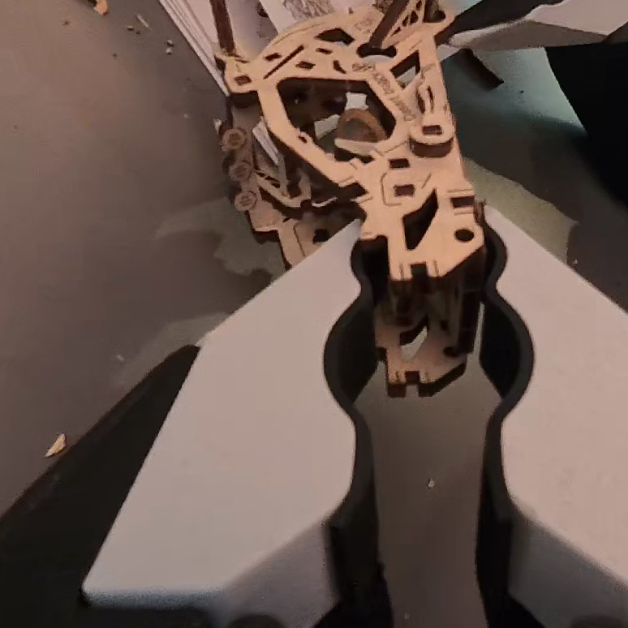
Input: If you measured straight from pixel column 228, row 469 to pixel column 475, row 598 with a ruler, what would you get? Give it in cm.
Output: 17.6 centimetres
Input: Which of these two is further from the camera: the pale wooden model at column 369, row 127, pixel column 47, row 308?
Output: Pixel column 47, row 308
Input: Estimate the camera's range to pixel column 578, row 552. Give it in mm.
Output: 63 millimetres
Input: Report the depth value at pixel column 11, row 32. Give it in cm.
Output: 17.7 centimetres
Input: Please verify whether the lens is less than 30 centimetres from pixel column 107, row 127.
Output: Yes
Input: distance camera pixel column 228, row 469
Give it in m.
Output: 0.079 metres
